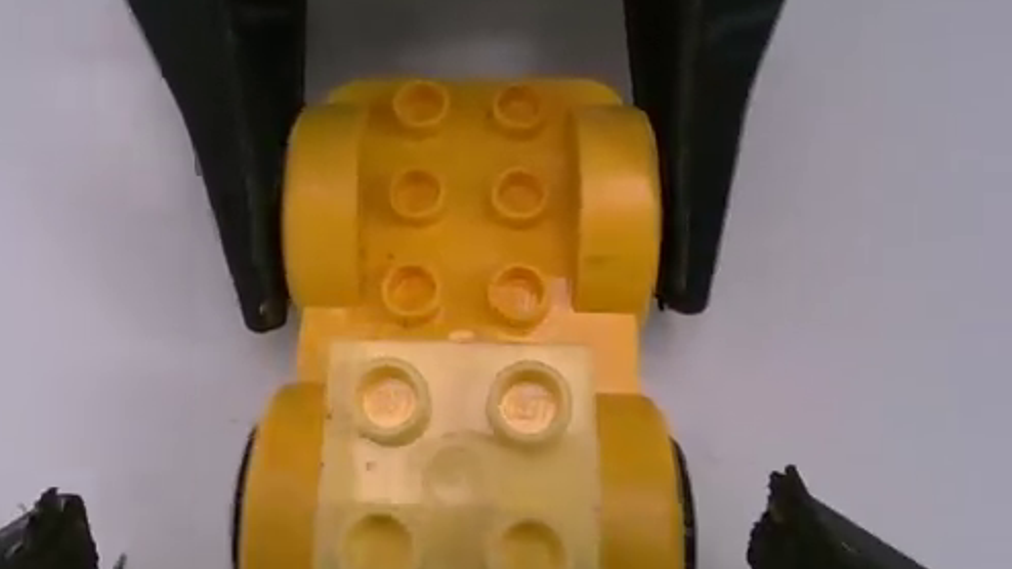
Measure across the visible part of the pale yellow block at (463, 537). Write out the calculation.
True span ~ 3.3 cm
Opposite edges: (316, 537), (599, 537)
Apparent span = 599 - 316 = 283 px
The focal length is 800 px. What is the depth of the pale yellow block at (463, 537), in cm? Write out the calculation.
Distance from the camera = focal length * true span / apparent span = 800 * 3.3 / 283 = 9.3 cm
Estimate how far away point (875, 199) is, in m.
0.147
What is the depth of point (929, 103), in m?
0.154
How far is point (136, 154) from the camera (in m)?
0.161
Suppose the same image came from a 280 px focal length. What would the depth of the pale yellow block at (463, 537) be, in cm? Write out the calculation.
Distance from the camera = focal length * true span / apparent span = 280 * 3.3 / 283 = 3.3 cm
